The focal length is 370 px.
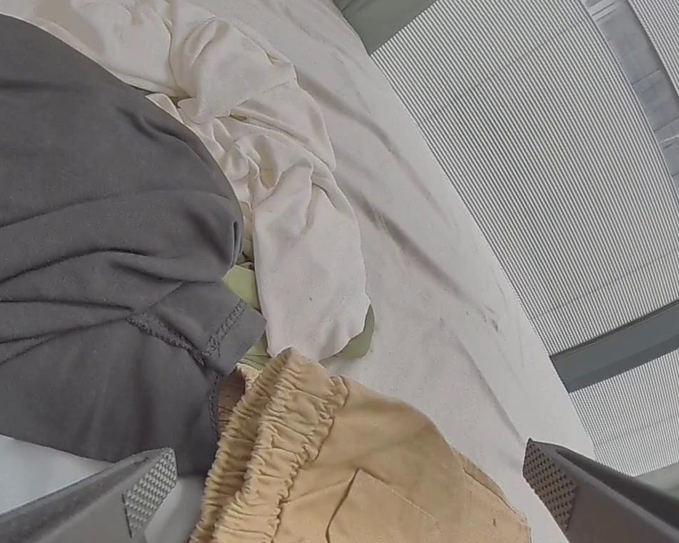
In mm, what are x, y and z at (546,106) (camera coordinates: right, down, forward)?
(641, -509, 994)

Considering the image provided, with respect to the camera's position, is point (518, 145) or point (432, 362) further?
point (518, 145)

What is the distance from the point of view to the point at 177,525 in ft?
0.37

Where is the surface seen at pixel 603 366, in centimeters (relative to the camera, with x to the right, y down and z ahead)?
(96.1, 34.9, 115.3)

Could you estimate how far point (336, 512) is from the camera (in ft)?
0.53

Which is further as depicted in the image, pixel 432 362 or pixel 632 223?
pixel 632 223

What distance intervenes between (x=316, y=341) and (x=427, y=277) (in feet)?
0.92

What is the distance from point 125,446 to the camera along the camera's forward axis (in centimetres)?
11.6

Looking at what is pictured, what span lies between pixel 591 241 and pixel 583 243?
28 mm

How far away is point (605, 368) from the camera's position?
114.9cm

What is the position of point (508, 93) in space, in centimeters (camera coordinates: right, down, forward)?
(52.9, -55.7, 102.9)

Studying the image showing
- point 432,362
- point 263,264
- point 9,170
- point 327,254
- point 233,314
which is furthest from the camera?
point 432,362

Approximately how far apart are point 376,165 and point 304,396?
0.43m

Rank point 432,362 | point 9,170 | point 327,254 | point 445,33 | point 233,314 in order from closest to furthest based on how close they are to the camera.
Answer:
point 9,170
point 233,314
point 327,254
point 432,362
point 445,33

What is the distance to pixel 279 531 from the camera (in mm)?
122

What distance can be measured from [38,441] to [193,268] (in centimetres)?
9.2

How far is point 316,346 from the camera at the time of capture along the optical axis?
0.25m

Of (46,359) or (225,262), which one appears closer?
(46,359)

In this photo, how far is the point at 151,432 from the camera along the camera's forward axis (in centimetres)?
12.3

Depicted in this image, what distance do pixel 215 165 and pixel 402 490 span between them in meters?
0.22

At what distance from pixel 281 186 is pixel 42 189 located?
0.509ft

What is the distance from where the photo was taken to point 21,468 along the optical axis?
0.293 feet

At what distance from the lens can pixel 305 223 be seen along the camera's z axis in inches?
10.04
